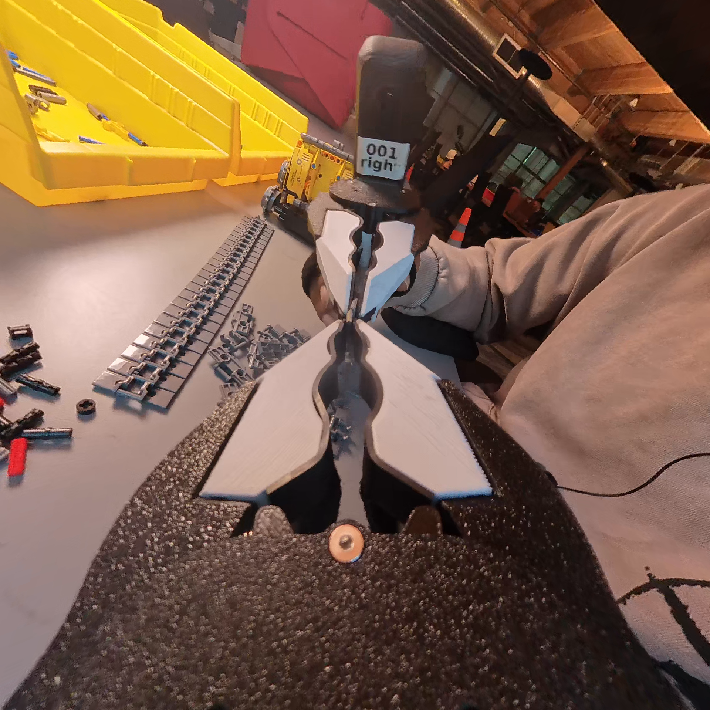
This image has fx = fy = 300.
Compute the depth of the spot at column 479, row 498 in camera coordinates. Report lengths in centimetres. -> 6.4
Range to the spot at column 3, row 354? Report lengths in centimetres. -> 15.2
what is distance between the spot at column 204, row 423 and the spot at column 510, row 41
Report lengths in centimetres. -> 662.6
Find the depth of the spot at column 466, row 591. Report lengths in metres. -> 0.047
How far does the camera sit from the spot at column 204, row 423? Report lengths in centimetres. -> 8.2
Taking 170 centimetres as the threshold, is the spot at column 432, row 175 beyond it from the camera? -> Yes
